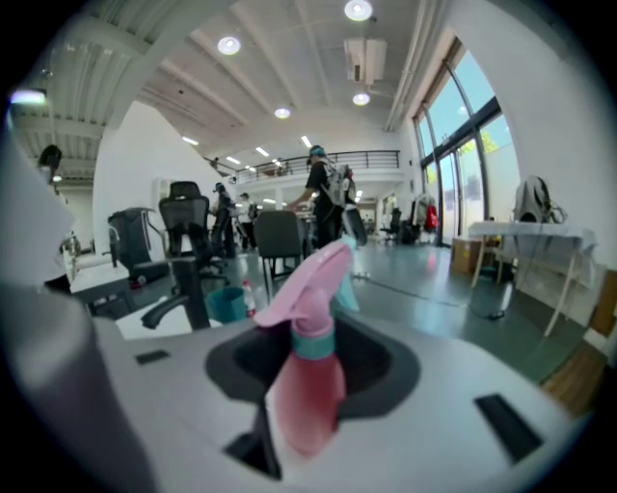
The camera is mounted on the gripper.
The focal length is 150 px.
camera to point (x=252, y=289) distance pls
Give it in meters. approximately 1.50 m
Tell me if point (x=272, y=153) is nearer to the camera than 10 m. yes
Compute the depth of point (x=257, y=142) in camera coordinates. Give it in meters. approximately 5.89 m
Give the depth of point (x=376, y=304) relative to the camera. Give it in meters. approximately 1.16 m
What's the z-distance of point (x=296, y=116) from the camera in meters? approximately 5.30 m
point (x=298, y=249) further than 0.63 m from cam yes
